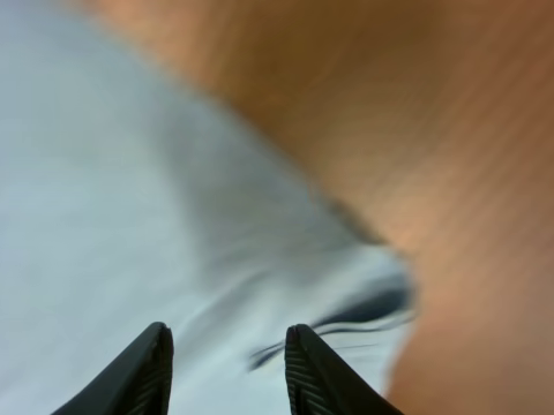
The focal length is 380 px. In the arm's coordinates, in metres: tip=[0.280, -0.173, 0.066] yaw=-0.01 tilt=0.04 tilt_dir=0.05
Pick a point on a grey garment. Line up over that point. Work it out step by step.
Grey garment: at (85, 209)
Going straight down, the gripper lands at: (220, 216)
Gap right in the picture ~ -0.058 m
Gap up in the picture ~ 0.003 m
Picture right, in the arm's axes = (cos(yaw), sin(yaw)) = (cos(-0.01), sin(-0.01)) = (1.000, -0.010)
Picture up, in the arm's axes = (-sin(yaw), cos(yaw)) = (0.010, 1.000)
Move = gap right * picture right + gap up * picture up = -0.058 * (1.000, -0.010) + 0.003 * (0.010, 1.000) = (-0.058, 0.004) m
Target = tip + move = (0.280, -0.173) + (-0.058, 0.004) = (0.222, -0.169) m
Length of the move = sqrt((-0.058)**2 + 0.004**2) = 0.058 m
Lined up already (within 0.02 m)? 0.058 >= 0.02, so no
